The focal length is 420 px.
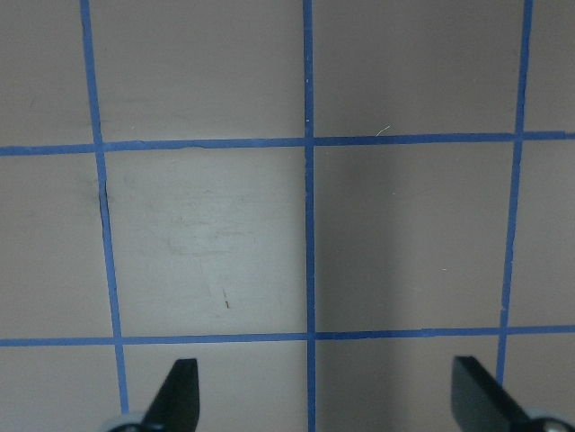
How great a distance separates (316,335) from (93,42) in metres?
0.428

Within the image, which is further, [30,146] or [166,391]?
[30,146]

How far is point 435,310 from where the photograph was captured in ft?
1.695

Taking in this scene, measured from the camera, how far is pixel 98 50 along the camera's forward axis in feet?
1.510

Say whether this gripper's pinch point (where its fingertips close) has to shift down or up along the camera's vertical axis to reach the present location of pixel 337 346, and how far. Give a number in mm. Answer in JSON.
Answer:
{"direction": "down", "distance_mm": 106}

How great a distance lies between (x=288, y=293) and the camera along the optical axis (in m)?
0.512

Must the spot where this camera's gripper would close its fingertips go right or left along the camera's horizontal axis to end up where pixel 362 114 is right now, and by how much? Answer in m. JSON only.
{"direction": "right", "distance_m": 0.069}

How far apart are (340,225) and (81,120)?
0.322m

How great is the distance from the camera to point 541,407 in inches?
21.33

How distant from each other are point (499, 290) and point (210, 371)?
37.6 cm

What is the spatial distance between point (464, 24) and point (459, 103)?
0.085 m

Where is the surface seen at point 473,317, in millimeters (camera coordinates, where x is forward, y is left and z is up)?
(519, -228, -127)

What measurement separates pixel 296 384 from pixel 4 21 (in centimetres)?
54.3

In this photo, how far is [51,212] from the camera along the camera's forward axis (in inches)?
19.37

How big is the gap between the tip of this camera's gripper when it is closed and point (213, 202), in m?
0.355

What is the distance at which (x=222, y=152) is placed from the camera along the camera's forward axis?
48.1 centimetres

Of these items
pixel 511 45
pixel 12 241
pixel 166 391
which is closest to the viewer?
pixel 166 391

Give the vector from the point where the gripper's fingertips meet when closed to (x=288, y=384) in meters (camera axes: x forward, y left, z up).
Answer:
(0.373, 0.015, -0.159)

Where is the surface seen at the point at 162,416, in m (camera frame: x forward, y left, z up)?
(0.111, 0.035, -0.054)

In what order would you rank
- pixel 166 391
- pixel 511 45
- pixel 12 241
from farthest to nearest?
pixel 12 241, pixel 511 45, pixel 166 391

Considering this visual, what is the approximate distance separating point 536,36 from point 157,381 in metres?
0.610

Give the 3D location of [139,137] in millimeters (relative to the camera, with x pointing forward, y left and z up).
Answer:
(478, 174, 89)

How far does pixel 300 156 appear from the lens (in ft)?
1.584

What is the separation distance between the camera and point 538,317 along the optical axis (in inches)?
20.45

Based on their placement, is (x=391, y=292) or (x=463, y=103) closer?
(x=463, y=103)

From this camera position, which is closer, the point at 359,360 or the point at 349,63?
the point at 349,63

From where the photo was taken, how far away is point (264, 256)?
504mm
